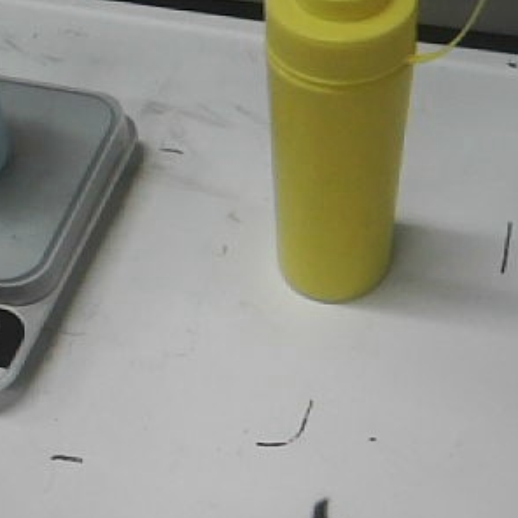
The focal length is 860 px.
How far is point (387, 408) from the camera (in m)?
0.43
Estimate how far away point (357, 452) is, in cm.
41.8
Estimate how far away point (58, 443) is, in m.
0.42
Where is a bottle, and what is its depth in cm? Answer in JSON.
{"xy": [340, 25], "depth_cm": 33.2}
